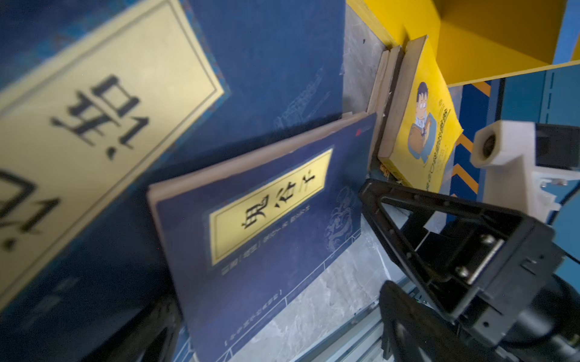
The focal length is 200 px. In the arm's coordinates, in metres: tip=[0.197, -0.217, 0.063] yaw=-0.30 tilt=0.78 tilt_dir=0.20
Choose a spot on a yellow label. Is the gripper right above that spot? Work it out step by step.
Yellow label: pixel (236, 223)
Where the gripper would land: (250, 270)
Offset right in the image ≈ -0.013 m
Offset up in the image ≈ 0.032 m
Image right, in the arm's axes = (cos(yaw), sin(yaw)) = (cos(-0.30), sin(-0.30)) = (0.955, -0.296)
Image up, in the arm's axes = (-sin(yaw), cos(yaw)) = (0.296, 0.955)
Move = offset right × image right + offset up × image up = -0.013 × (0.955, -0.296) + 0.032 × (0.296, 0.955) = (-0.003, 0.034) m
New position = tip + move = (0.197, -0.217) + (-0.003, 0.034) = (0.194, -0.183) m
Distance to move = √((-0.003)² + 0.034²) = 0.034 m
Lined up (within 0.02 m)? 0.034 ≥ 0.02, so no
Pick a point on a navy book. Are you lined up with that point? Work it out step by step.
Navy book: pixel (258, 219)
Where the gripper would land: (250, 270)
Offset right in the image ≈ 0.000 m
Offset up in the image ≈ 0.029 m
Image right, in the arm's axes = (cos(yaw), sin(yaw)) = (cos(-0.30), sin(-0.30)) = (0.955, -0.296)
Image up, in the arm's axes = (-sin(yaw), cos(yaw)) = (0.296, 0.955)
Move = offset right × image right + offset up × image up = 0.000 × (0.955, -0.296) + 0.029 × (0.296, 0.955) = (0.009, 0.028) m
New position = tip + move = (0.197, -0.217) + (0.009, 0.028) = (0.206, -0.189) m
Distance to move = √(0.009² + 0.028²) = 0.029 m
Lined up (within 0.02 m)? 0.029 ≥ 0.02, so no
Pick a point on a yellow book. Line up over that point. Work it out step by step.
Yellow book: pixel (423, 130)
Where the gripper would land: (250, 270)
Offset right in the image ≈ 0.270 m
Offset up in the image ≈ 0.088 m
Image right, in the arm's axes = (cos(yaw), sin(yaw)) = (cos(-0.30), sin(-0.30)) = (0.955, -0.296)
Image up, in the arm's axes = (-sin(yaw), cos(yaw)) = (0.296, 0.955)
Move = offset right × image right + offset up × image up = 0.270 × (0.955, -0.296) + 0.088 × (0.296, 0.955) = (0.284, 0.004) m
New position = tip + move = (0.197, -0.217) + (0.284, 0.004) = (0.481, -0.213) m
Distance to move = √(0.284² + 0.004²) = 0.284 m
Already lined up (within 0.02 m)? 0.284 ≥ 0.02, so no
